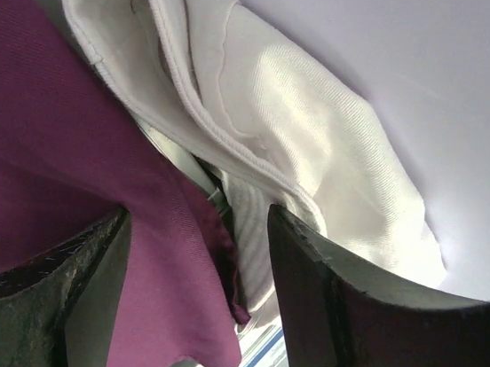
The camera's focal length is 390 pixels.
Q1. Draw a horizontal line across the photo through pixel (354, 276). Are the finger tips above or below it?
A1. above

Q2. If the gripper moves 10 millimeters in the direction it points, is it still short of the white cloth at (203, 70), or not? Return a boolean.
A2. true

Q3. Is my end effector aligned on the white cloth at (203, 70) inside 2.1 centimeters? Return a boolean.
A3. false

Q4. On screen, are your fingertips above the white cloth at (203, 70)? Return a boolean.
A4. false

